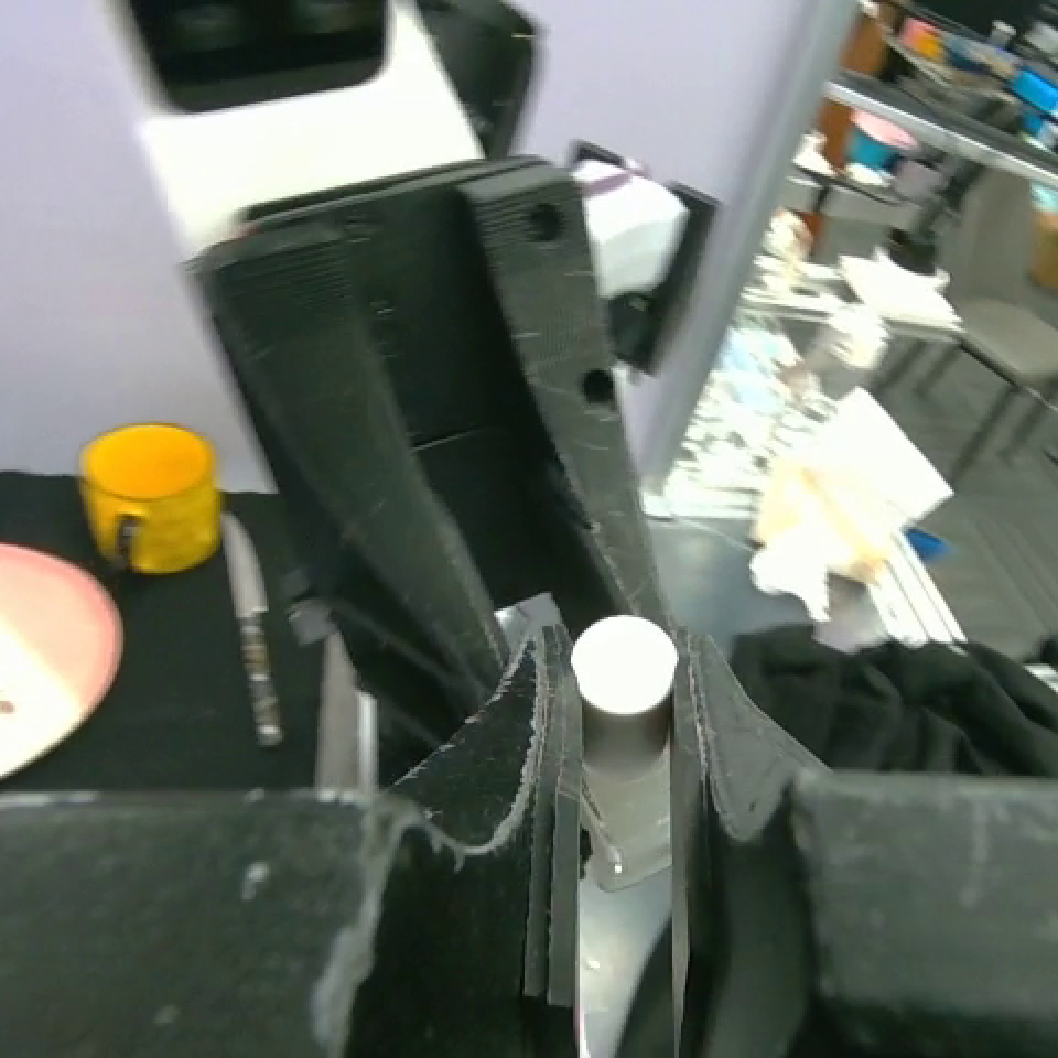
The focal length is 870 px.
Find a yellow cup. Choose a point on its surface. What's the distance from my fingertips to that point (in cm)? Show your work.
Where the fingertips would meet: at (626, 640), depth ≈ 14.9 cm
Yellow cup: at (150, 494), depth ≈ 61.0 cm
Ahead = object depth - fingertip depth = 61.0 - 14.9 = 46.1 cm
Right of the fingertips ≈ -34.8 cm
Down from the fingertips ≈ -4.6 cm
Straight-line distance = √(ahead² + right² + down²) = √(46.1² + (-34.8)² + (-4.6)²) = 57.9 cm
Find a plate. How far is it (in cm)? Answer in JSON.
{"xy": [29, 627], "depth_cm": 59.2}
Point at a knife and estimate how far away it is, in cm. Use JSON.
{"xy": [243, 571], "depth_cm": 68.2}
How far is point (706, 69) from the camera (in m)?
0.625
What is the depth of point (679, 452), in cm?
88.6
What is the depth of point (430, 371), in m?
0.171
